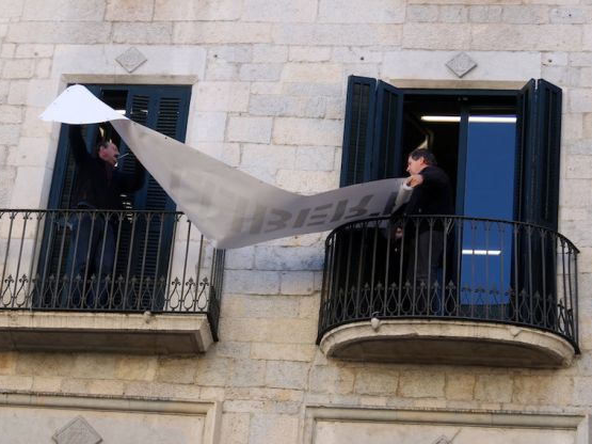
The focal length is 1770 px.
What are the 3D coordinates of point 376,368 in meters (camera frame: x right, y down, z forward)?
(0.64, 1.17, 14.15)

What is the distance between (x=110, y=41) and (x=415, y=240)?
144 inches

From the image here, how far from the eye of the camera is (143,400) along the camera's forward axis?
46.6 feet

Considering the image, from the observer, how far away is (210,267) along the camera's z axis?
14.8 m

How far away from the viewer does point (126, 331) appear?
14.1 metres

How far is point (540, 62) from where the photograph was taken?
50.6 feet

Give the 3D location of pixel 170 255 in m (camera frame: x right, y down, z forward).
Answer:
(-1.06, 0.28, 14.93)

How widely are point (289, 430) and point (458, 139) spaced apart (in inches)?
124

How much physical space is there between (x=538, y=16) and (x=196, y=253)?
12.1 feet

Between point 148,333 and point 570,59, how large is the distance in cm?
441

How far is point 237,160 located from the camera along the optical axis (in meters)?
15.3

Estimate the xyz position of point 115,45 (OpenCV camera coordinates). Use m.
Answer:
(-1.63, -1.59, 16.00)

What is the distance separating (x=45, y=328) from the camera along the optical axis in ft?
46.7

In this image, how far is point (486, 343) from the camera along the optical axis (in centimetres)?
1369

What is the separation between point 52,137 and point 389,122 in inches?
117

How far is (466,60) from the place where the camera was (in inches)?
609

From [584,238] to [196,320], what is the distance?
326 cm

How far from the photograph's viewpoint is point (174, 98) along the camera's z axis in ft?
51.5
